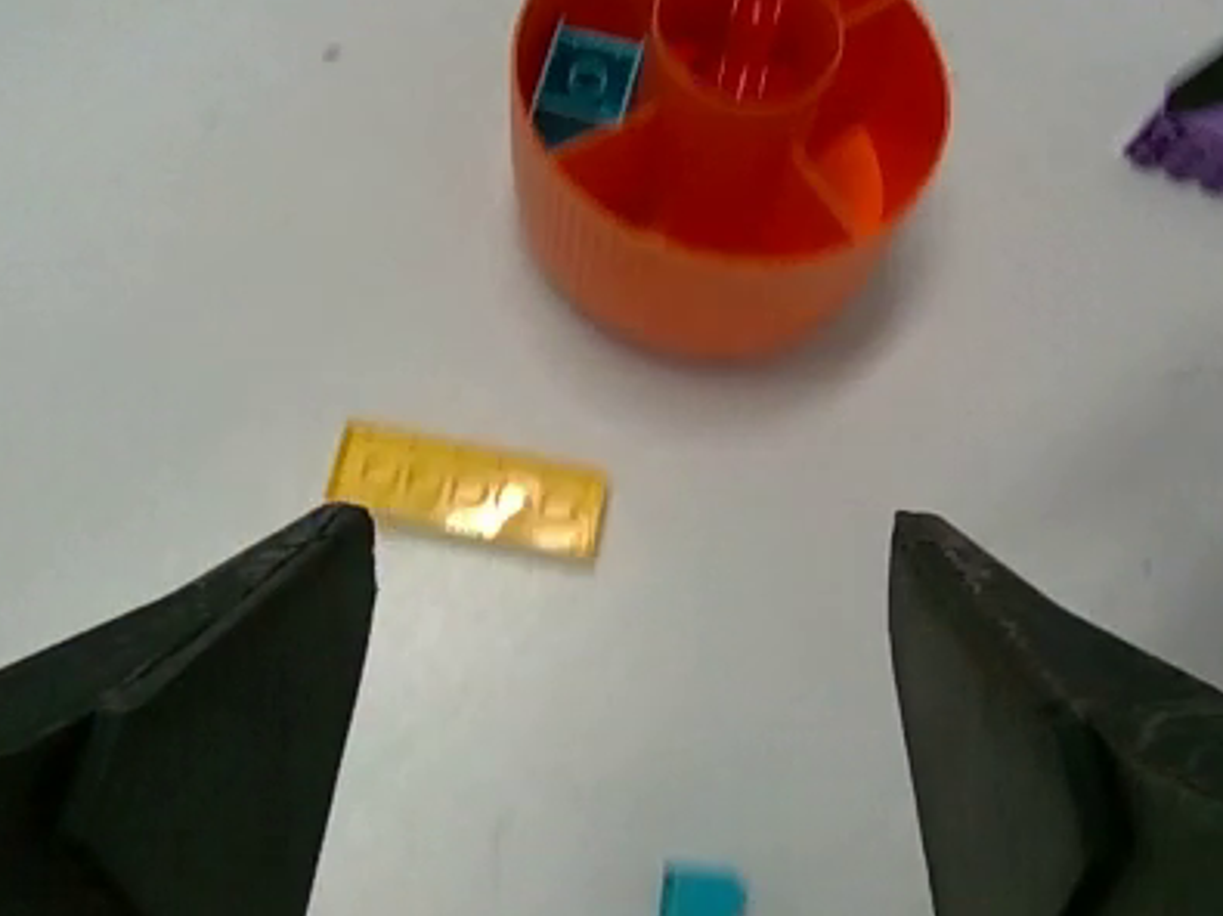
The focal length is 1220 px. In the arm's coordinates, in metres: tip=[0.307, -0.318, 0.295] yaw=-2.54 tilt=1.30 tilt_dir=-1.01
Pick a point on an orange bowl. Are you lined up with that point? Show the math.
Orange bowl: at (695, 283)
Where the gripper would land if lowered straight down: (528, 781)
Error right in the image ~ 0.042 m
Error up in the image ~ 0.146 m
Image right, in the arm's axes = (cos(yaw), sin(yaw)) = (cos(-2.54), sin(-2.54)) = (-0.824, -0.566)
Image up, in the arm's axes = (-sin(yaw), cos(yaw)) = (0.566, -0.824)
Move = error right * image right + error up * image up = 0.042 * (-0.824, -0.566) + 0.146 * (0.566, -0.824) = (0.048, -0.144) m
Goal = tip + move = (0.307, -0.318) + (0.048, -0.144) = (0.355, -0.462) m
Distance to move = sqrt(0.048**2 + (-0.144)**2) = 0.152 m
Lined up (within 0.02 m)? 0.152 >= 0.02, so no
